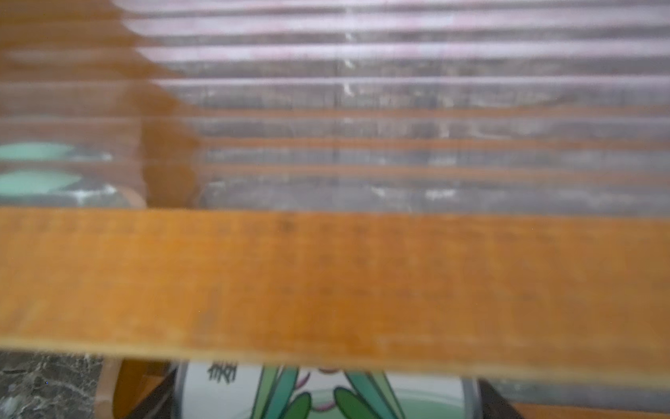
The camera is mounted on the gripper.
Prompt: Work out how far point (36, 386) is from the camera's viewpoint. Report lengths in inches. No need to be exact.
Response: about 7 inches

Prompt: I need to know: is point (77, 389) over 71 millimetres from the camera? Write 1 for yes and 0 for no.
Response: 1

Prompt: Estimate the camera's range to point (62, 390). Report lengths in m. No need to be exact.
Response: about 0.17 metres

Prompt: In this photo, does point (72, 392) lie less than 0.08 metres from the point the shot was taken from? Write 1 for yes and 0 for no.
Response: 0

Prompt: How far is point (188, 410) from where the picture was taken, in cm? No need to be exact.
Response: about 6 centimetres

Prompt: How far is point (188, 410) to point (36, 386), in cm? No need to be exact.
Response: about 20 centimetres

